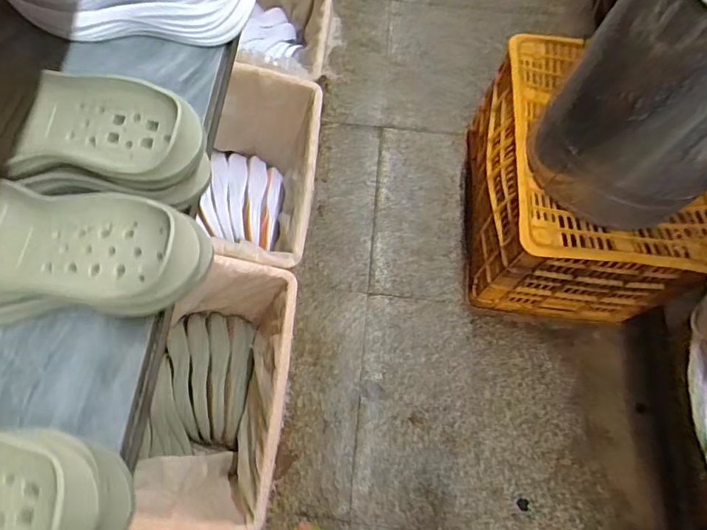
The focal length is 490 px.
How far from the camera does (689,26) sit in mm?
854

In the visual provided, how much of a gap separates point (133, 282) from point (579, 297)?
127.1 centimetres

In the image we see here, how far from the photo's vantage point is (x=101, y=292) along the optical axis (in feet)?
1.189

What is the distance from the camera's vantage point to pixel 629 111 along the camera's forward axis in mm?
949

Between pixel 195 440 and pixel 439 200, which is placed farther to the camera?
pixel 439 200

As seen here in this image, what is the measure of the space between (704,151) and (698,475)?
0.705 meters

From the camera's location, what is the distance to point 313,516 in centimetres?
124.3

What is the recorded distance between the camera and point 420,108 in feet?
5.698

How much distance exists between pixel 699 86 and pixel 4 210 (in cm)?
103.4

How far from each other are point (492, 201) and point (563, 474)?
0.752 meters

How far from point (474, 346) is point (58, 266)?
49.70 inches

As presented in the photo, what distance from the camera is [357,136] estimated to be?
5.610ft

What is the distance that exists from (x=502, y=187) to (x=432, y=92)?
645mm

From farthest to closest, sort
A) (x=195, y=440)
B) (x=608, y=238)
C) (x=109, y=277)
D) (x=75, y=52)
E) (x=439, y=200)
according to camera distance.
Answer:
(x=439, y=200) → (x=608, y=238) → (x=195, y=440) → (x=75, y=52) → (x=109, y=277)

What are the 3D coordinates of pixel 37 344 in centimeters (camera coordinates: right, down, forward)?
(-28.5, 7.2, 41.5)

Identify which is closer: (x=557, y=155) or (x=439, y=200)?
(x=557, y=155)

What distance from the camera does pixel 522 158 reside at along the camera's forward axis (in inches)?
48.68

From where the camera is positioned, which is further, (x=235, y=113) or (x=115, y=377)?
(x=235, y=113)

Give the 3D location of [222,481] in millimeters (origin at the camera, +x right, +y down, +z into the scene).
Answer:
(-278, 458, 1009)

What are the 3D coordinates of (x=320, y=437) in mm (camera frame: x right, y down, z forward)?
(-92, 467, 1313)

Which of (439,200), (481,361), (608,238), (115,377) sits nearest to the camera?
(115,377)

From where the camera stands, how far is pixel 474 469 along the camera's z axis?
1324mm

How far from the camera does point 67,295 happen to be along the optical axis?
372 mm
